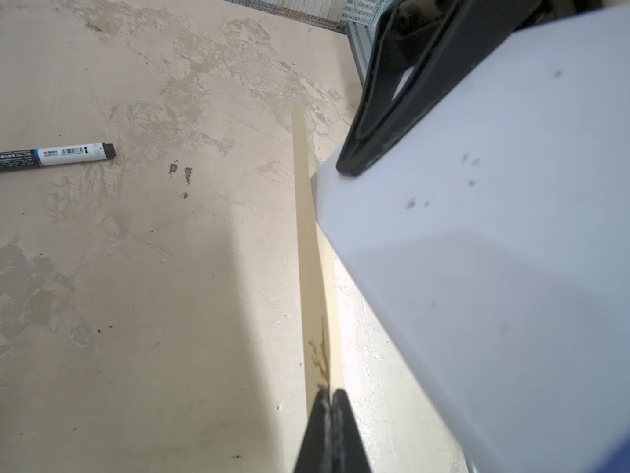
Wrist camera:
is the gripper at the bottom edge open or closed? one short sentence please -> it looks closed or nearly so, with its tips close together.
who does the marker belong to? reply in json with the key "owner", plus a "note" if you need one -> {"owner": null, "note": "can't tell who owns it from a photo"}
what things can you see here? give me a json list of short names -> ["marker", "thin tan papery item standing on edge", "large white object", "black finger-like part", "dark gripper tips", "worn beige surface"]
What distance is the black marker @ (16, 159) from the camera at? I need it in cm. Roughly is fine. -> 30 cm
